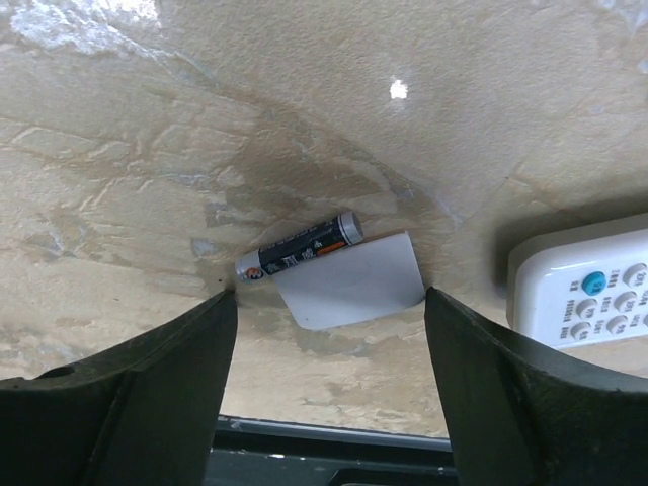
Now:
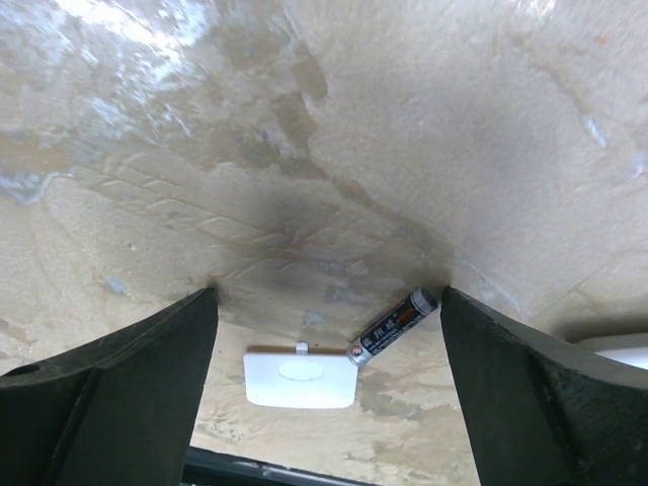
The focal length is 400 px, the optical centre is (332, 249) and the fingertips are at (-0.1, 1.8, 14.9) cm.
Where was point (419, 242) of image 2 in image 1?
[293, 131]
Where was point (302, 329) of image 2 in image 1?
[195, 263]
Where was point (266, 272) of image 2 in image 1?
[125, 196]
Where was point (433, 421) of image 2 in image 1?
[386, 356]
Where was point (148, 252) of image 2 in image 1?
out of view
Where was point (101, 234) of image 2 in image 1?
out of view
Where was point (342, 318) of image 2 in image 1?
[237, 243]
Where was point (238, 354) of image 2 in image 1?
[138, 301]
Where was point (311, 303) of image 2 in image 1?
[192, 229]
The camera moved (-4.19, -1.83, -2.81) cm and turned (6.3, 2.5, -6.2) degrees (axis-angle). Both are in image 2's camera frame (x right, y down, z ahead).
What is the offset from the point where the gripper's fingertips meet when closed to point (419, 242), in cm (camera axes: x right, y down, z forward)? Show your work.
Same point in image 1: (293, 131)
Lens distortion: small
With the camera's turn undone = (293, 131) rotated by (-6.3, -2.5, 6.2) degrees = (287, 173)
Disparity in x = 287 - 419 = -132 px
Pixels from centre = 287 - 332 = -45 px
Depth = (focal length × move right - pixels from centre × move ahead) / disparity = (400 × (-4.19) - (-45) × (-2.81)) / (-132) = (-1676 - 126.45) / (-132) = -1802.45 / (-132) = 13.7 cm
Right of the camera = (x - centre x) × depth / focal length = (419 - 332) × 13.7 / 400 = 3.0 cm
Down from the camera = (y - centre y) × depth / focal length = (242 - 249) × 13.7 / 400 = -0.2 cm
Offset = (right, down, depth) - fingertips = (3.0, -0.2, 13.7) - (-0.1, 1.8, 14.9) = (3.1, -2.0, -1.2) cm
Is that point where the fingertips would close? no
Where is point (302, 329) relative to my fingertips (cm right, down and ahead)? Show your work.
Same point in image 1: (195, 263)
Lens distortion: small
With the camera's turn undone = (195, 263) rotated by (-6.3, -2.5, 6.2) degrees = (171, 292)
Disparity in x = 171 - 302 = -131 px
Pixels from centre = 171 - 332 = -161 px
Depth = (focal length × move right - pixels from centre × move ahead) / disparity = (400 × (-4.19) - (-161) × (-2.81)) / (-131) = (-1676 - 452.41) / (-131) = -2128.41 / (-131) = 16.2 cm
Right of the camera = (x - centre x) × depth / focal length = (302 - 332) × 16.2 / 400 = -1.2 cm
Down from the camera = (y - centre y) × depth / focal length = (329 - 249) × 16.2 / 400 = 3.2 cm
Offset = (right, down, depth) - fingertips = (-1.2, 3.2, 16.2) - (-0.1, 1.8, 14.9) = (-1.1, 1.4, 1.3) cm
Is that point where the fingertips would close? no
